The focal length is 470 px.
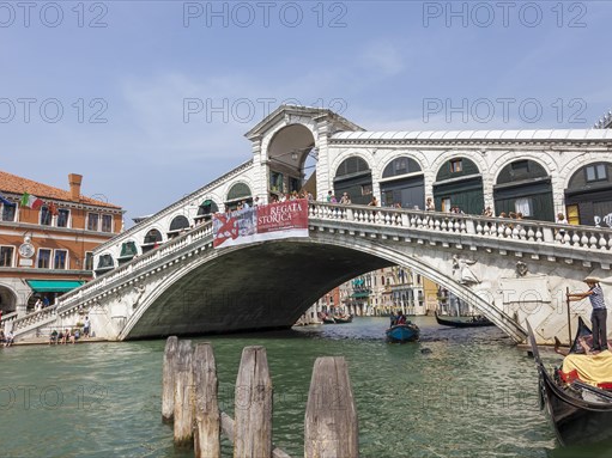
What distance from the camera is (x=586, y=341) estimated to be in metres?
7.77

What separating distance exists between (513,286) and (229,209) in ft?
51.0

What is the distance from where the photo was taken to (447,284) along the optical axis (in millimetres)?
14707

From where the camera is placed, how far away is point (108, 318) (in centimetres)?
2291

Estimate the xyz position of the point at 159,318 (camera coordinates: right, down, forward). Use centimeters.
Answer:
(-740, 455, 2384)

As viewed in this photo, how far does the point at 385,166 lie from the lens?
20.2 meters

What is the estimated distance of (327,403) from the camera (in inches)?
133

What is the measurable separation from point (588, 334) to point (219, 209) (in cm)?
2003

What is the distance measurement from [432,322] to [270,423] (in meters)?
45.2

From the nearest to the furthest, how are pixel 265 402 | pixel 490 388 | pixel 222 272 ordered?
pixel 265 402
pixel 490 388
pixel 222 272

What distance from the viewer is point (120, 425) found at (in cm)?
749

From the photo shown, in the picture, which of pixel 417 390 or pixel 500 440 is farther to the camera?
pixel 417 390

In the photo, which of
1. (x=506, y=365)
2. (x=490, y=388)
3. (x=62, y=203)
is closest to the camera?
(x=490, y=388)

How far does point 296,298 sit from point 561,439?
982 inches

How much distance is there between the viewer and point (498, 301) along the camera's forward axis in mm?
13815

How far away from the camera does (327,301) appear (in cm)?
7761

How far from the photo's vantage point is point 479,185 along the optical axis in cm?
1798

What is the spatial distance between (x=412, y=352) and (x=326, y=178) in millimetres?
8988

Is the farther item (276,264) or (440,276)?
(276,264)

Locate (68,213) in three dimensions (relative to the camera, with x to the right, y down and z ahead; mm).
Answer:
(-15620, -1028, 30933)

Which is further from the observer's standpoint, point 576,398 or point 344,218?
point 344,218

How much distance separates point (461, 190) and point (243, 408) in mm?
15948

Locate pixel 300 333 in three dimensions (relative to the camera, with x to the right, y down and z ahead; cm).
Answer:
(-38, 663, 3004)
